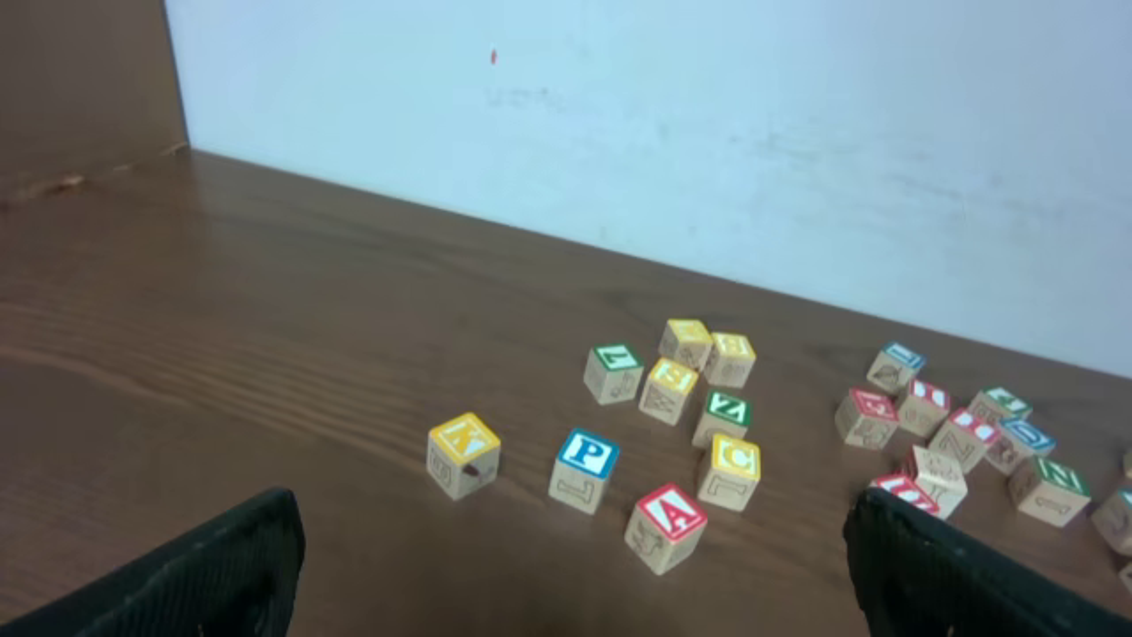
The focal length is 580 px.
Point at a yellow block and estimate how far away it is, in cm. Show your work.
Location: (466, 439)
Endpoints: (443, 449), (485, 426)
Apparent size = √((485 - 443)² + (449 - 426)²) = 48 px
Physical size ≈ 2.7 cm
Distance from the camera = focal length × physical size / apparent size = 580 × 2.7 / 48 = 32.6 cm
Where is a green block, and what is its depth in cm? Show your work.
Location: (726, 406)
Endpoints: (706, 400), (751, 416)
Apparent size = √((751 - 706)² + (416 - 400)²) = 48 px
Physical size ≈ 3.1 cm
Distance from the camera = focal length × physical size / apparent size = 580 × 3.1 / 48 = 37.5 cm
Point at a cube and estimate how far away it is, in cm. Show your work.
Location: (665, 521)
Endpoints: (638, 555), (693, 500)
Apparent size = √((693 - 638)² + (555 - 500)²) = 78 px
Physical size ≈ 4.2 cm
Distance from the camera = focal length × physical size / apparent size = 580 × 4.2 / 78 = 31.2 cm
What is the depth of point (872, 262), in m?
0.585
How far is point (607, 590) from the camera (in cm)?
29.3
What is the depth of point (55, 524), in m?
0.269
